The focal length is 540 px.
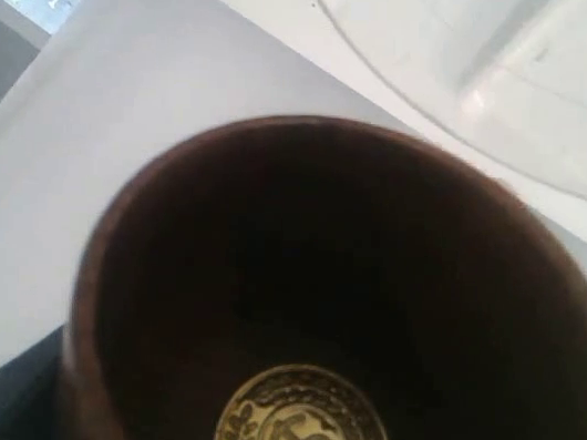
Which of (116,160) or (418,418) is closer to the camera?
(418,418)

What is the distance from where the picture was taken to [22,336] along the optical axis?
552 mm

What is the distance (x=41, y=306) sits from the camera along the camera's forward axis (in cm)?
55.6

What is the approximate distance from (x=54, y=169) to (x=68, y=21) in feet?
0.534

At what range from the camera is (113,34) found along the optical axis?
0.579 m

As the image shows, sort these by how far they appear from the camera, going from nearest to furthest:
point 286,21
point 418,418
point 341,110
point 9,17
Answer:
point 418,418 < point 286,21 < point 341,110 < point 9,17

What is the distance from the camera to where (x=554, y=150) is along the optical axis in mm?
395

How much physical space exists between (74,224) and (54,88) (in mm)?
151

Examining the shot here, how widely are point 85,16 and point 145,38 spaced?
72 mm

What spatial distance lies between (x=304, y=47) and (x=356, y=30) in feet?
0.386

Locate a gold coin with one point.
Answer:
(305, 433)

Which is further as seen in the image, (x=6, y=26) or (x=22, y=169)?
(x=6, y=26)

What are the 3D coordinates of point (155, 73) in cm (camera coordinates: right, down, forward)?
(-14.8, -15.7, 57.5)

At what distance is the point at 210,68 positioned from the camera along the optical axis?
0.573m

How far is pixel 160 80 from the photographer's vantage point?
0.574 meters

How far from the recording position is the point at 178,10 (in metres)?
0.578

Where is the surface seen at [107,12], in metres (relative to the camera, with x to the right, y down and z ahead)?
(-0.202, -0.226, 0.581)

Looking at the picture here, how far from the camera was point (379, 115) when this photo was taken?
55.5 centimetres

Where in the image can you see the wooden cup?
(148, 313)
